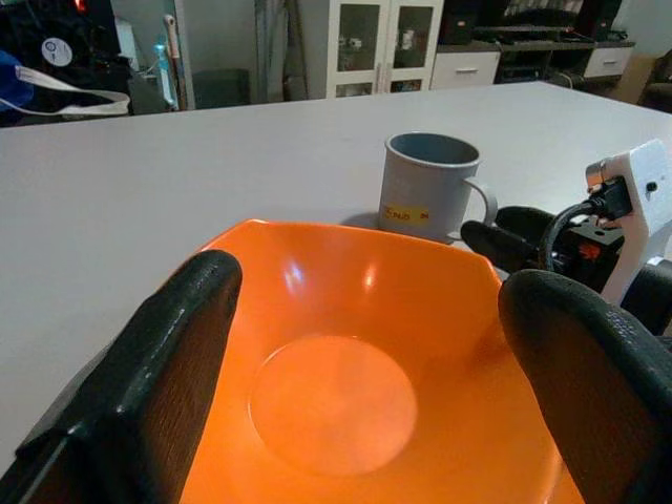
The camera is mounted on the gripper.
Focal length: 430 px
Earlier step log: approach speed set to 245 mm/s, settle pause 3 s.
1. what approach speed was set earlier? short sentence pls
The approach speed was set to 245 mm/s.
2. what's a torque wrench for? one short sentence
It tightens a bolt or nut to a specific torque.
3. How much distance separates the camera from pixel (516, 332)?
The depth is 95 mm.
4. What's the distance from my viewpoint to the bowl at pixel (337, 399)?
Roughly 222 mm from the viewpoint.
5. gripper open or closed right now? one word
Open
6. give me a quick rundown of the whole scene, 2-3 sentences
A shiny orange bowl sits in front of the camera on a light table, with dark gripper fingers on either side of the view. A grey mug with a yellow label is behind it, and part of another device with a white piece and a black cable is on the right. White cabinets with glass doors and a dark desk are in the background.
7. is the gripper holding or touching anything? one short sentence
It isn't clearly holding anything, though its fingers are spread around the orange bowl and may be touching it.
